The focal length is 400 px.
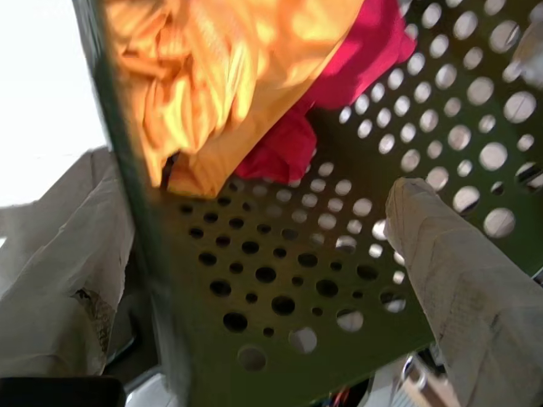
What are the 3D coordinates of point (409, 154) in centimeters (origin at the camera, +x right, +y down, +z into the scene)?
(10.8, -3.9, 32.8)

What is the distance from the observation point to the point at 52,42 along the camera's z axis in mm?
361

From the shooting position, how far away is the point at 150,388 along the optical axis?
0.922 ft

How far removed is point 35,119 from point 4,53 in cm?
6.6

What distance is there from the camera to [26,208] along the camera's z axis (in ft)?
1.37

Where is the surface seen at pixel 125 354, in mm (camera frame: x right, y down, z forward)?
(-113, 116, 297)

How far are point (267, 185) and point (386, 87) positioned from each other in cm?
13.1

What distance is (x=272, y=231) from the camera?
0.34 metres

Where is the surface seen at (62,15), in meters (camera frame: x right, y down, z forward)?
(-0.197, -0.178, 0.356)

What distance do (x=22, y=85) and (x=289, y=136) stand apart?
26.3 centimetres

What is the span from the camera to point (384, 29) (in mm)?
262

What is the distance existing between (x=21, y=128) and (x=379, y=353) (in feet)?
1.27

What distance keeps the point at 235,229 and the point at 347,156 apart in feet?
0.39

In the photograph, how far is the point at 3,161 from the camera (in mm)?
383

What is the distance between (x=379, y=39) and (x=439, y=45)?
58 millimetres

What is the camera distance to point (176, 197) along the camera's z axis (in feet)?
1.15

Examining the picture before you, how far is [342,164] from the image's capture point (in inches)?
14.33

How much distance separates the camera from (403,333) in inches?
11.46
